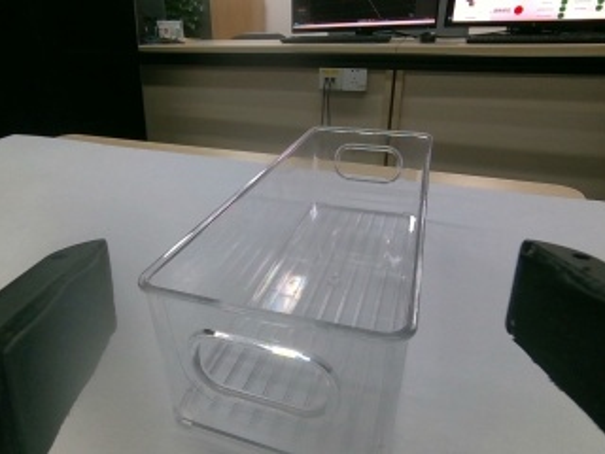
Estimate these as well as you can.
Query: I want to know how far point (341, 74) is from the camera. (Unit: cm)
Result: About 145.5 cm.
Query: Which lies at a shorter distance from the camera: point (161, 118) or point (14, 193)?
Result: Point (14, 193).
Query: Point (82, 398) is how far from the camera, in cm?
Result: About 18.8 cm.
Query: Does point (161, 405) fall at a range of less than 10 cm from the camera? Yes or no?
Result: No.
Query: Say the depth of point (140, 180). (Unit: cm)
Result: About 44.6 cm.
